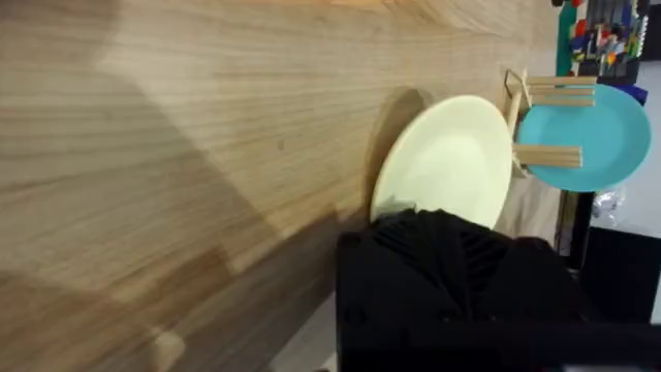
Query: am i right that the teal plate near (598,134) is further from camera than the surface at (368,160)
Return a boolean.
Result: True
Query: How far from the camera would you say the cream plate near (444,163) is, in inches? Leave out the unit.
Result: 8
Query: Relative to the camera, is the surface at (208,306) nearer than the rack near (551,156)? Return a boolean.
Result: True
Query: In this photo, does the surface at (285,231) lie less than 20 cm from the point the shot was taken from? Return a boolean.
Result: True
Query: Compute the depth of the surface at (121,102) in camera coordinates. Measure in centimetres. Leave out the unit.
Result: 9
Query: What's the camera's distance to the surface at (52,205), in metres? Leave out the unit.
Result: 0.08
